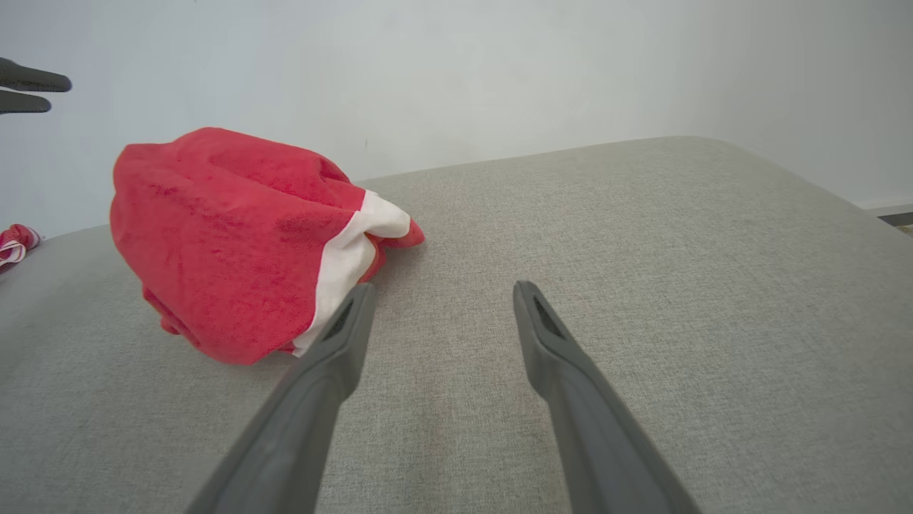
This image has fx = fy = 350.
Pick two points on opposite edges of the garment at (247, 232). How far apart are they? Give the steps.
Physical span ≈ 12.8 cm
Edges: (179, 333), (305, 149)
Apparent span = √((305 − 179)² + (333 − 149)²) = 223 px
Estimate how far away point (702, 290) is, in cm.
21.3
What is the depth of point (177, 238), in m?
0.171
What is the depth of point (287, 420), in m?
0.065
